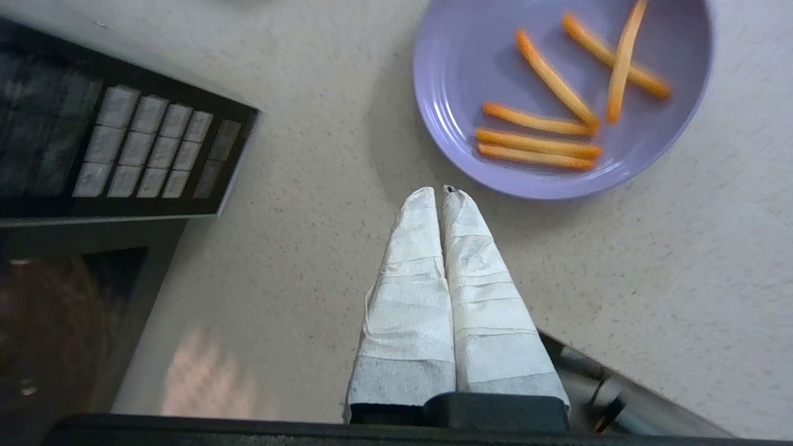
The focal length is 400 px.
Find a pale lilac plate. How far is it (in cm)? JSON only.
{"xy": [472, 70], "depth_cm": 30.4}
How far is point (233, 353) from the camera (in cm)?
36.5
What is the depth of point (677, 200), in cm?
28.7
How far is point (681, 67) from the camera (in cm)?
26.3
